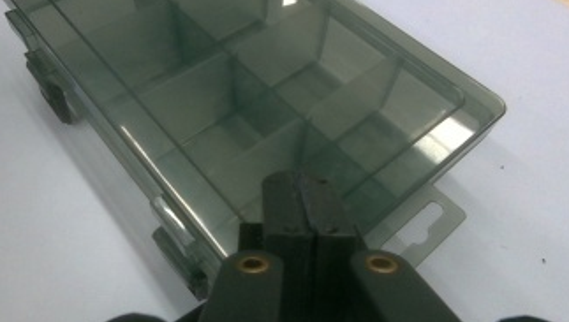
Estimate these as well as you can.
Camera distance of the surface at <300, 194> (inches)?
Around 3.7 in.

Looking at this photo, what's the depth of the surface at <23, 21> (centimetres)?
Around 17.4 cm.

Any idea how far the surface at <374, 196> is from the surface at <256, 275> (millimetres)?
Around 79 mm.

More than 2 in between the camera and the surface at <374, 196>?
Yes.

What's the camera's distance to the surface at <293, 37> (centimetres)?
Around 19.9 cm.

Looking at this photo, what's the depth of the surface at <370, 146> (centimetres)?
Around 15.1 cm.

